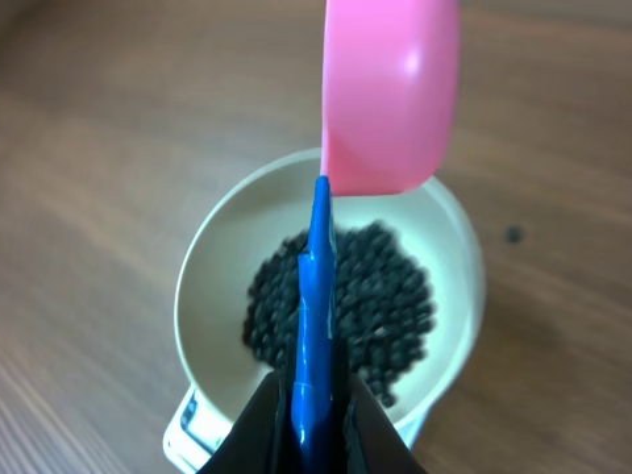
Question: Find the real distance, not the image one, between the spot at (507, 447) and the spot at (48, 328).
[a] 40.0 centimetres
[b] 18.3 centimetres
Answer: [a] 40.0 centimetres

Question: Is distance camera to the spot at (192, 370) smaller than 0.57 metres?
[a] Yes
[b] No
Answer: [a] Yes

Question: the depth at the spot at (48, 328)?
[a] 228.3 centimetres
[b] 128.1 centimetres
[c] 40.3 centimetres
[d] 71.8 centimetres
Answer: [c] 40.3 centimetres

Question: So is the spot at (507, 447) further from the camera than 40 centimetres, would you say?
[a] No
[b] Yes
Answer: [a] No

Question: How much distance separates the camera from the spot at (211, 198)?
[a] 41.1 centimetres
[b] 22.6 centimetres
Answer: [a] 41.1 centimetres

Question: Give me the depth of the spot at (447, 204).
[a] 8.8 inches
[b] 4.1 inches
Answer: [a] 8.8 inches

